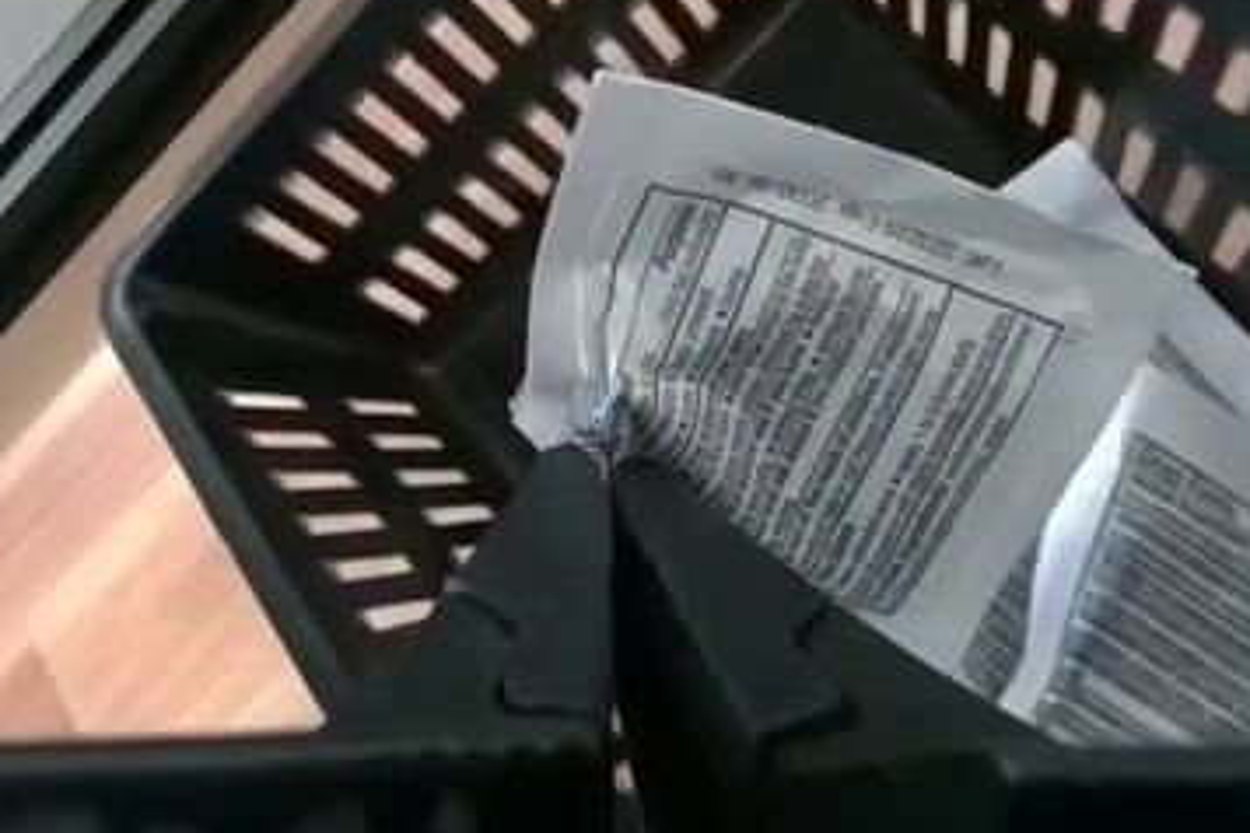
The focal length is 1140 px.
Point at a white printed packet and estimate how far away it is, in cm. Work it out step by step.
Location: (835, 334)
Opposite edges: (563, 189), (1070, 473)
Apparent span = sqrt((1070 - 563)**2 + (473 - 189)**2) = 581 px
Actual span ~ 5.6 cm
Depth = focal length * actual span / apparent span = 1140 * 5.6 / 581 = 11.0 cm
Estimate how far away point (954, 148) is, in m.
0.15
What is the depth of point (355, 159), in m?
0.15
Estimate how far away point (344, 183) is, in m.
0.15
